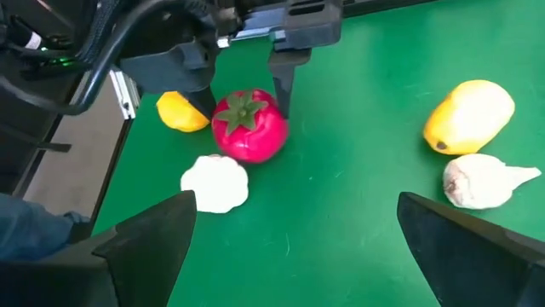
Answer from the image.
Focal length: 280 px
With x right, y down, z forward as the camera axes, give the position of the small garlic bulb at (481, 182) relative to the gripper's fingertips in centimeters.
(13.2, -0.1, 7.7)
